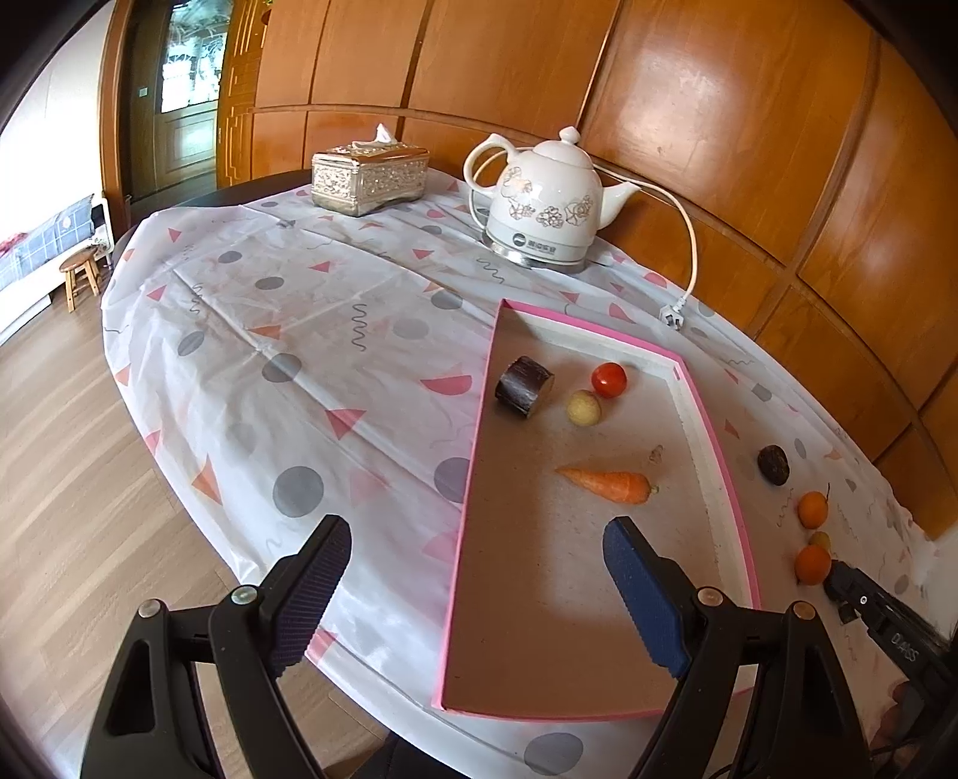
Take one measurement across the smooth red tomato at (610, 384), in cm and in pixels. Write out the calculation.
Actual size ≈ 2.9 cm
Edges: (604, 362), (614, 398)
Apparent size = √((614 − 604)² + (398 − 362)²) = 37 px
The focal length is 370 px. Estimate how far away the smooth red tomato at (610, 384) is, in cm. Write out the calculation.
Depth = focal length × actual size ÷ apparent size = 370 × 2.9 ÷ 37 = 29.0 cm
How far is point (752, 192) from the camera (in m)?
0.329
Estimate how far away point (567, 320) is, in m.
0.308
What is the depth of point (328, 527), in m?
0.098
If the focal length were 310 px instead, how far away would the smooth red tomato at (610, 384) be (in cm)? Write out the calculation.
Depth = focal length × actual size ÷ apparent size = 310 × 2.9 ÷ 37 = 24.3 cm
